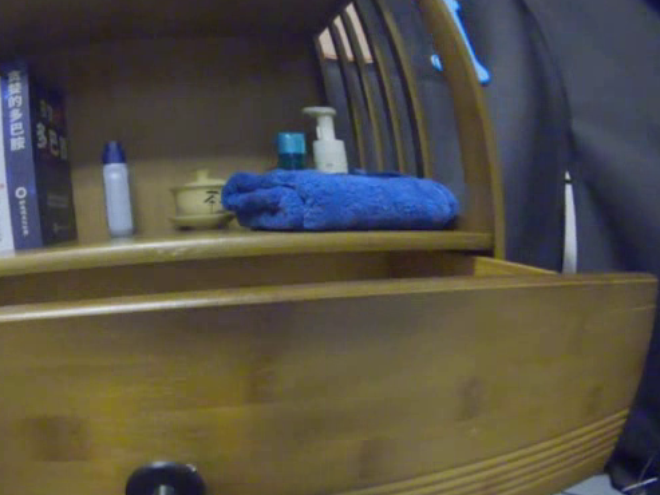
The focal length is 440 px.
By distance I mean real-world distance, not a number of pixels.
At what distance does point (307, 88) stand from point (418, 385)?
2.049 feet

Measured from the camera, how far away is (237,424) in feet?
0.41

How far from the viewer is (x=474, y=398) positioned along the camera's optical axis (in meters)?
0.16

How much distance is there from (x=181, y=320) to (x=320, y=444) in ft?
0.22

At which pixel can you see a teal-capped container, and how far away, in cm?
(291,149), 56.5 cm

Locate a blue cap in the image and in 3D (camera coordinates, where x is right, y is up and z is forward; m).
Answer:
(114, 151), at (-0.248, 0.145, 0.482)

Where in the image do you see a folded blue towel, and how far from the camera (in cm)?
(342,202), 33.6 cm

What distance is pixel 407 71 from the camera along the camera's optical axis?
0.44 metres

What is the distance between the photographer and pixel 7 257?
232 mm

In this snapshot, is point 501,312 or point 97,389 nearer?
point 97,389

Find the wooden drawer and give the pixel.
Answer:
[174, 396]

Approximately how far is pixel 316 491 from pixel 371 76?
1.780 feet

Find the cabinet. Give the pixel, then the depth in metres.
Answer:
(154, 82), 0.583 metres

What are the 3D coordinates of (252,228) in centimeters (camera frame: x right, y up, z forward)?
(-7.0, 2.0, 39.9)

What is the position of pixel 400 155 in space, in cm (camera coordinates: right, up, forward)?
(8.7, 11.9, 48.8)

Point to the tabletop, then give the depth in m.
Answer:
(168, 249), 0.266 m

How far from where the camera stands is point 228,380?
0.12m

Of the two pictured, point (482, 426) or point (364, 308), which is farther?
point (482, 426)

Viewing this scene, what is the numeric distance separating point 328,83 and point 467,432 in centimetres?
62.1

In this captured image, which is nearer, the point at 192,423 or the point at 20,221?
the point at 192,423

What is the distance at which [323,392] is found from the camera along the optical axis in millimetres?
134

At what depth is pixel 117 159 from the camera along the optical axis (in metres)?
0.48

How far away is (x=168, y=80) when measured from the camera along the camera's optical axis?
590 mm
